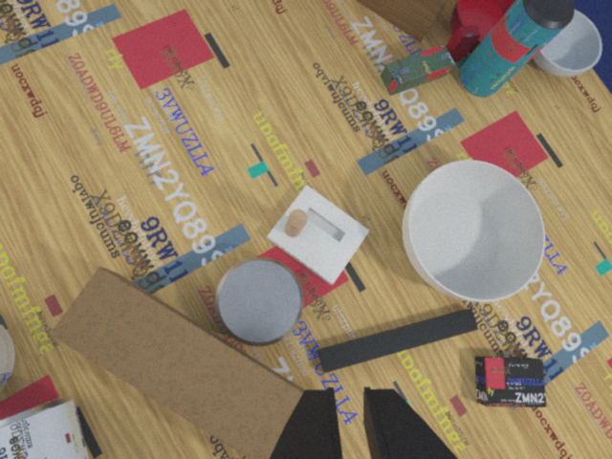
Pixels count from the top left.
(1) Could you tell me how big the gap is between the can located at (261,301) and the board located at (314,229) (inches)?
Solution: approx. 0.6 inches
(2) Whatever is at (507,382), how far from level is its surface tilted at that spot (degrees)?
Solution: approx. 0 deg
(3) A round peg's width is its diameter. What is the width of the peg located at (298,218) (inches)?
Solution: approx. 0.7 inches
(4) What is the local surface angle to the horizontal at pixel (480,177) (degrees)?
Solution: approx. 74 deg
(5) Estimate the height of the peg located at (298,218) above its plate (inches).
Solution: approx. 1.8 inches
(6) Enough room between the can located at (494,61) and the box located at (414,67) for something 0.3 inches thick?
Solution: yes
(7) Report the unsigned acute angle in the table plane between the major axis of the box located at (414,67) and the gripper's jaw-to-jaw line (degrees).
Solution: approx. 24 deg
